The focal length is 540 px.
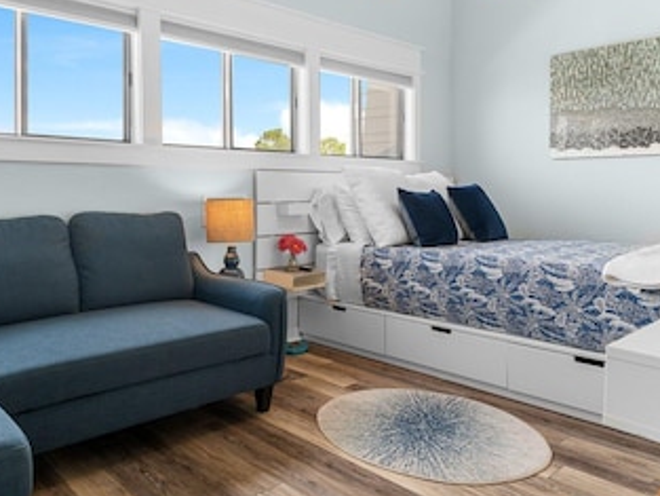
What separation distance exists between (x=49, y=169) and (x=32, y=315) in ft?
2.56

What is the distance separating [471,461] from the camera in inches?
93.3

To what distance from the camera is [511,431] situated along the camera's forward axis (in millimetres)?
2680

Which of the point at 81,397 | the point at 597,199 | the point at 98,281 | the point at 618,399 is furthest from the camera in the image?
the point at 597,199

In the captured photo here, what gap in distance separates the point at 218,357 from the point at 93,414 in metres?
0.57

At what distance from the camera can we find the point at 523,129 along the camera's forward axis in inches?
195

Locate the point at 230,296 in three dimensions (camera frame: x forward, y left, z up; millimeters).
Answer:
(2657, 505, -231)

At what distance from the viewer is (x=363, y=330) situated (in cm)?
357

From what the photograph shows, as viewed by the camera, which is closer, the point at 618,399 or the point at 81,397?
the point at 618,399

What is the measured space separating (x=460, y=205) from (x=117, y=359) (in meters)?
2.85

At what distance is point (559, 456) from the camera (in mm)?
2502

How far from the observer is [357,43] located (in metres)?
4.24

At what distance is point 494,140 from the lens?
5.10 m

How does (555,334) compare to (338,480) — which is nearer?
(338,480)

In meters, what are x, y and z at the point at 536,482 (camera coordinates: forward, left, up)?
(2.28, -0.69, -0.82)

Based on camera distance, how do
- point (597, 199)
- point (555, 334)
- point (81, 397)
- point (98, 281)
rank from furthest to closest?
point (597, 199) → point (555, 334) → point (98, 281) → point (81, 397)

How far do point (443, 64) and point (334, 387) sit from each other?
134 inches

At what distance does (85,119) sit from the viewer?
8.95ft

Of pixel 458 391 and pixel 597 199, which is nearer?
pixel 458 391

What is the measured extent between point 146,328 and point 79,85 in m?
1.46

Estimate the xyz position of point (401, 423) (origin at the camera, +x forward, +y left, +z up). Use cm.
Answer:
(266, -27, -76)

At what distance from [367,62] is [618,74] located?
177 centimetres

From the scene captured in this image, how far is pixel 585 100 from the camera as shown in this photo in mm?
4591
